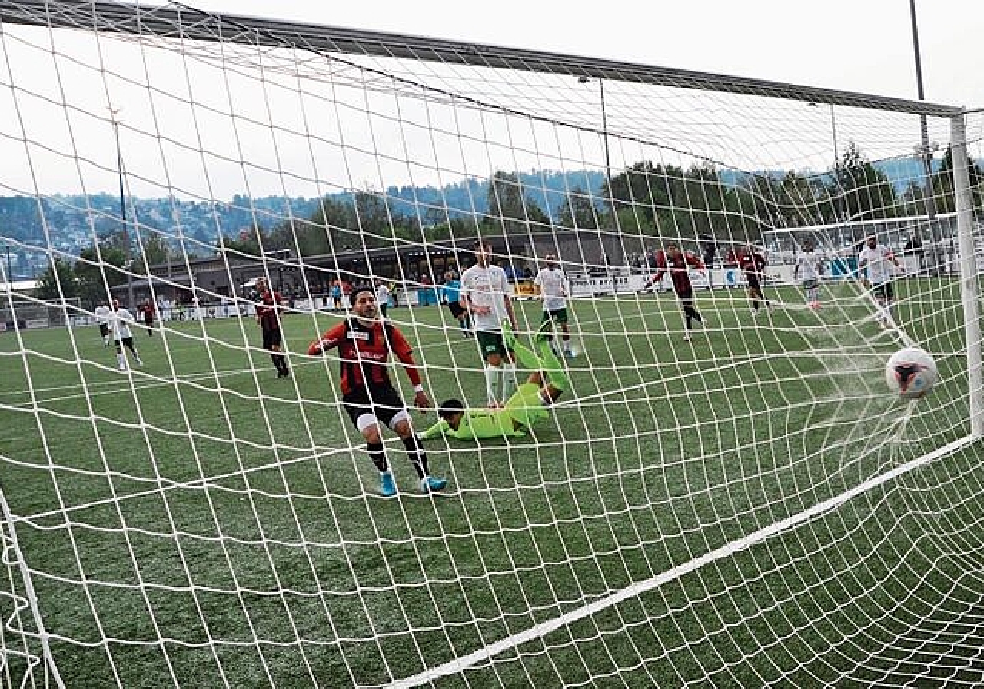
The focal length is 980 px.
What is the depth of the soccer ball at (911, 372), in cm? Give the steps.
Endpoints: (885, 373), (938, 373)
True size ~ 30.8 cm
Size in the image = 938 - 885 = 53 px
Distance = focal length * true size / size in the image = 980 * 30.8 / 53 = 569.5 cm
